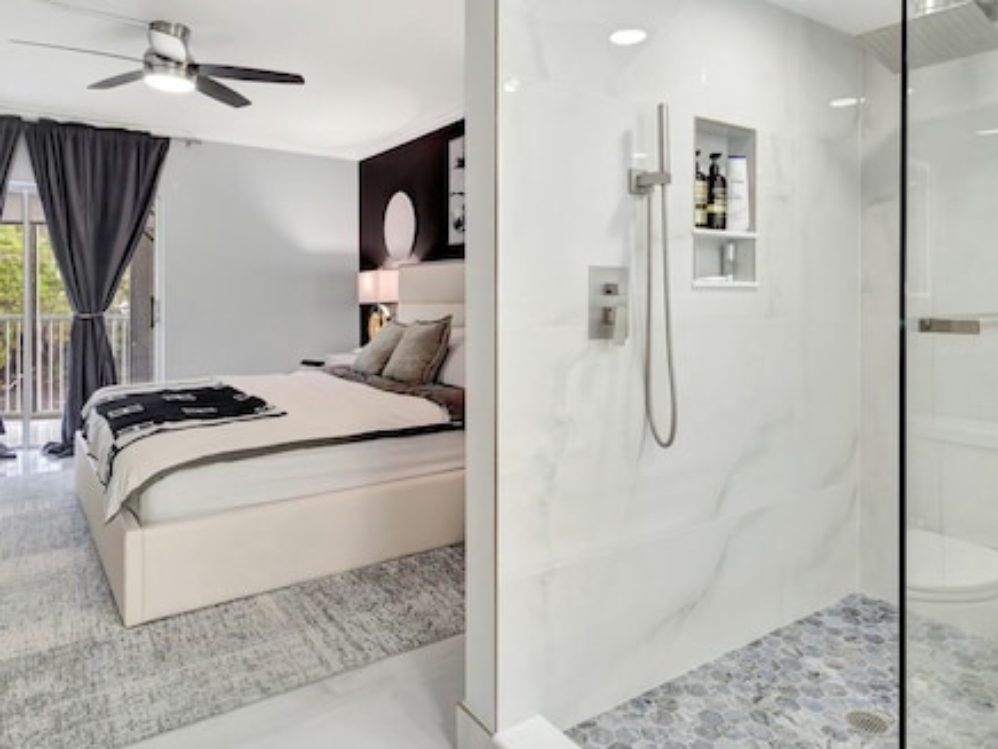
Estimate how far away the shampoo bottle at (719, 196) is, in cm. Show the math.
Edges: (718, 152), (717, 229)
Physical span ≈ 25.1 cm
Span in the image = √((718 - 717)² + (229 - 152)²) = 77 px
Focal length ≈ 670 px
Depth = focal length · physical span / span in the image = 670 · 25.1 / 77 = 218.4 cm
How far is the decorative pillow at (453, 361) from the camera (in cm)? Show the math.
Edges: (454, 327), (454, 387)
Physical span ≈ 33.9 cm
Span in the image = 387 - 327 = 60 px
Depth = focal length · physical span / span in the image = 670 · 33.9 / 60 = 378.6 cm
